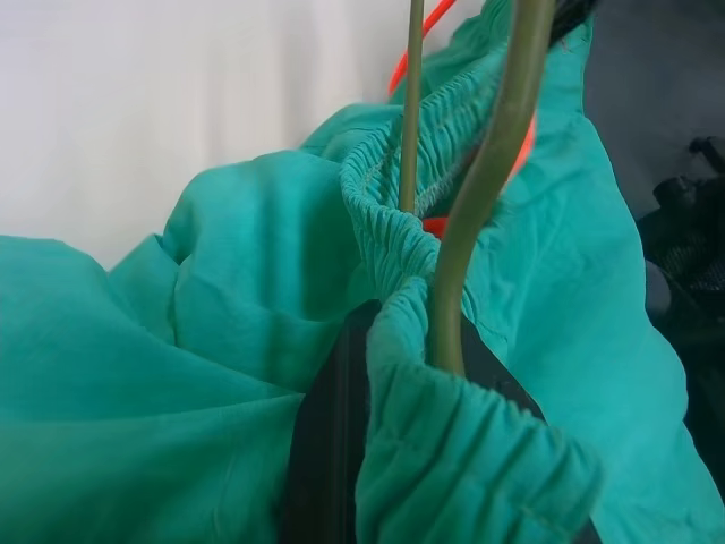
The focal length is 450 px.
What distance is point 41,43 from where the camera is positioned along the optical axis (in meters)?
0.187

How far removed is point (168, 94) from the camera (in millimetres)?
191

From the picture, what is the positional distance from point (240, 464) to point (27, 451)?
0.054 meters

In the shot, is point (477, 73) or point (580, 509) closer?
point (580, 509)

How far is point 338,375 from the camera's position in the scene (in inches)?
2.73

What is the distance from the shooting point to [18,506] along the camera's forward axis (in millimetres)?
91

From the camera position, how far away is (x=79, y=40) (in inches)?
7.62

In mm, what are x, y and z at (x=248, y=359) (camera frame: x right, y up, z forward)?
(-26, -19, 100)

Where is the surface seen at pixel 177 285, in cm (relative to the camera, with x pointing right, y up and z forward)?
(-4.5, -0.3, 10.8)

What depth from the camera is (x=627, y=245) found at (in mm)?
177

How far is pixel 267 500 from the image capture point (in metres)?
0.070

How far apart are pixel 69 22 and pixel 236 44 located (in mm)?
72

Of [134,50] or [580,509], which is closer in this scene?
[580,509]

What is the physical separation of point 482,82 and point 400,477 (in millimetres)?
126

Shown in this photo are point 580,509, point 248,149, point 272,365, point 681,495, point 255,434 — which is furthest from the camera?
point 248,149

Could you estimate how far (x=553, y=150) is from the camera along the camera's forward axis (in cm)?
19.5

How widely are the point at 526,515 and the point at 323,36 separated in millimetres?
248

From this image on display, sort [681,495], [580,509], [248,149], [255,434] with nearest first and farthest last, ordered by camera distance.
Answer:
[580,509] < [255,434] < [681,495] < [248,149]

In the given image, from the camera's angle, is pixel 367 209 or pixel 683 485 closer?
pixel 367 209

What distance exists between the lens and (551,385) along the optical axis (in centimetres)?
12.5

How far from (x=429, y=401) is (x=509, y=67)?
0.166 feet

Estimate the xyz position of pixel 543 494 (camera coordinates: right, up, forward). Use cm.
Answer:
(2.4, -2.9, 5.8)

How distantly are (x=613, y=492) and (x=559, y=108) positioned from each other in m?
0.164
